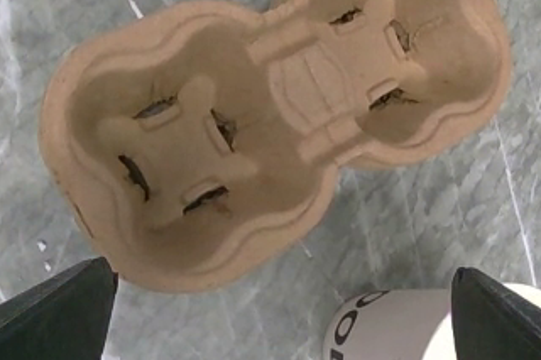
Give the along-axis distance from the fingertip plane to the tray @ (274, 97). Looks like 0.126 meters.
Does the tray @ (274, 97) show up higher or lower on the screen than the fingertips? In the image, the tray @ (274, 97) appears higher than the fingertips.
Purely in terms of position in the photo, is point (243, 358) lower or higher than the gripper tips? In the photo, point (243, 358) appears lower than the gripper tips.
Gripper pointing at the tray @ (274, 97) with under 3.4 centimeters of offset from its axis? nope
